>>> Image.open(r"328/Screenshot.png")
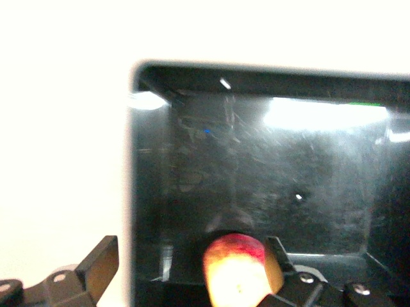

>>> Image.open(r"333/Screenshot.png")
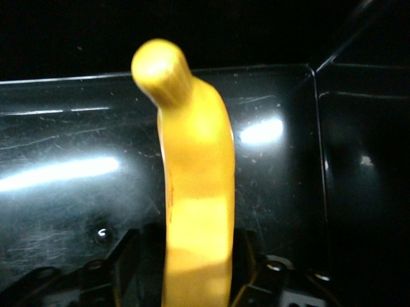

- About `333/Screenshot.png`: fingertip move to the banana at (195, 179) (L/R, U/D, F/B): 0.5 centimeters to the right, then 5.6 centimeters up, then 4.5 centimeters back
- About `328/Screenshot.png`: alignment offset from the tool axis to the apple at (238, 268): 3.8 centimeters to the right, then 4.2 centimeters down
